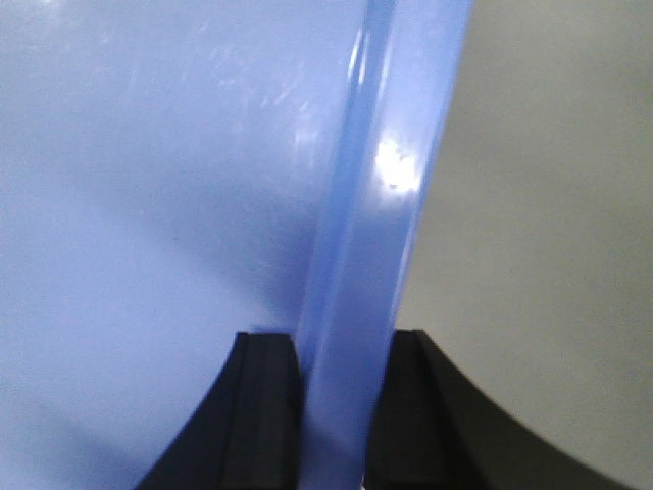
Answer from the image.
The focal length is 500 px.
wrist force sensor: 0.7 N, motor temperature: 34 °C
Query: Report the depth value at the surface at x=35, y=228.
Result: ~145 mm
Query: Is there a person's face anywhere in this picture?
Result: No, there is no face in the picture.
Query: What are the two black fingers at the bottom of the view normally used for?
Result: Gripping and holding things
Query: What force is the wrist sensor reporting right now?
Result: The wrist force sensor is reporting 0.7 N.
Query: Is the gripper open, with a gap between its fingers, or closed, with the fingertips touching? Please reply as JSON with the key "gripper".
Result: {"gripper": "open"}
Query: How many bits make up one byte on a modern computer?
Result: Eight bits
